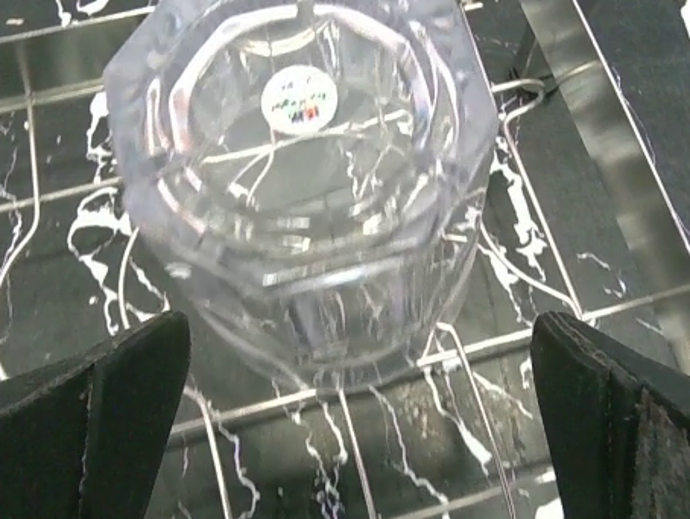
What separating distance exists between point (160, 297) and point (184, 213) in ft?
0.48

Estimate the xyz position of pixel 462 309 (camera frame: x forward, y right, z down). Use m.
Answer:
(0.227, 0.045, 0.019)

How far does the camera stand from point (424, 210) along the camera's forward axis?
0.10 metres

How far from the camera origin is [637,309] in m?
0.22

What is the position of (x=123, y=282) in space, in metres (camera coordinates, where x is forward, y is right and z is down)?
(0.237, -0.085, 0.009)

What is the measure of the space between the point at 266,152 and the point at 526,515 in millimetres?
169

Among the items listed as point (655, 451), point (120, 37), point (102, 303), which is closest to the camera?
point (655, 451)

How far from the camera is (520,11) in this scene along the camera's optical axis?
0.26 metres

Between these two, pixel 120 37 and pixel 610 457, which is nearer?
pixel 610 457

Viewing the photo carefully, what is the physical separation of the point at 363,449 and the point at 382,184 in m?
0.14

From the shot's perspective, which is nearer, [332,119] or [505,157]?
[332,119]

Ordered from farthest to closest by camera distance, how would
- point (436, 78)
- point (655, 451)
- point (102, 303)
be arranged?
point (102, 303) > point (436, 78) > point (655, 451)

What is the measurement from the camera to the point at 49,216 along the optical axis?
9.70 inches

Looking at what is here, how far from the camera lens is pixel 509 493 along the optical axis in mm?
207

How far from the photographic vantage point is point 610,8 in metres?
0.26

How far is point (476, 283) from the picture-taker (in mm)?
229

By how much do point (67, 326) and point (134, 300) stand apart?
0.03 metres

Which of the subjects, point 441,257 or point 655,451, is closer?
point 655,451

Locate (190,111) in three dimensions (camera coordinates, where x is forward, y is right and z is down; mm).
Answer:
(100, -25, -24)

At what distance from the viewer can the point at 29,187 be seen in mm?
251

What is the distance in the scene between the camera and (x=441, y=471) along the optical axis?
0.21 metres

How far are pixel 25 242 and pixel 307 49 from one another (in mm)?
186
